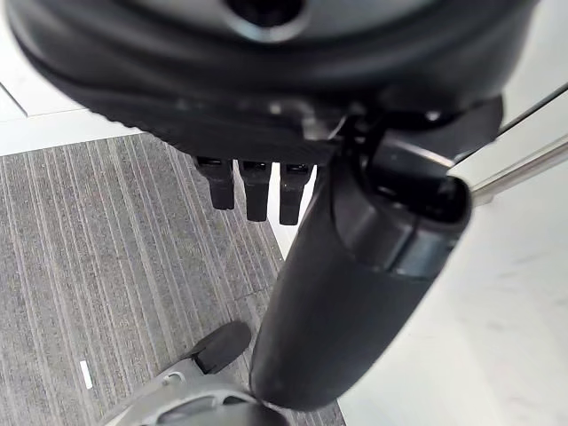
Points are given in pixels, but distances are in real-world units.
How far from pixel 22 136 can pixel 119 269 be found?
33.9cm

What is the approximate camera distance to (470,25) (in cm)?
4.0

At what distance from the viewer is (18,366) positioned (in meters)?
0.483

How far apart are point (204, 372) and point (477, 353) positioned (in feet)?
1.703

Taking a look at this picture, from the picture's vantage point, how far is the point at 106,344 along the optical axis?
535 millimetres

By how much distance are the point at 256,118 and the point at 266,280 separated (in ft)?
2.107

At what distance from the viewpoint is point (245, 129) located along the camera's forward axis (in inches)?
2.23

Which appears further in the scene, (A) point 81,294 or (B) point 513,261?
(A) point 81,294

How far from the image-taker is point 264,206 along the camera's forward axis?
153 mm

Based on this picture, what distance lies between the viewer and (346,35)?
4.2 cm

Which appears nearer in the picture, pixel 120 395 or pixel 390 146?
pixel 390 146

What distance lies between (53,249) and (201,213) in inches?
11.67

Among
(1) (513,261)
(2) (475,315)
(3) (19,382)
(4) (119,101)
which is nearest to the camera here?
(4) (119,101)

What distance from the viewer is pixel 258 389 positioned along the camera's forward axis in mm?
89

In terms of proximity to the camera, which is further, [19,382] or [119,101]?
[19,382]

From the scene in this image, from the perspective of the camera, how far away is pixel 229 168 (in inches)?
4.55

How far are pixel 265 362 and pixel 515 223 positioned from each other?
0.499ft

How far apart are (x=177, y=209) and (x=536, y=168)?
662 mm

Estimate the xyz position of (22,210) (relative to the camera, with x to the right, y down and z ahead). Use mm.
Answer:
(-564, -24, 556)

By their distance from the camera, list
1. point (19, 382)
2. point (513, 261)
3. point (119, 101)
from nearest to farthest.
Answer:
point (119, 101) < point (513, 261) < point (19, 382)

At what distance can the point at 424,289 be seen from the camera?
56 millimetres

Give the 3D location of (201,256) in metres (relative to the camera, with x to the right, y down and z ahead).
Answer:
(-0.222, 0.081, 0.638)

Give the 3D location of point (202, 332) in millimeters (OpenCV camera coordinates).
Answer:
(-202, 240, 592)
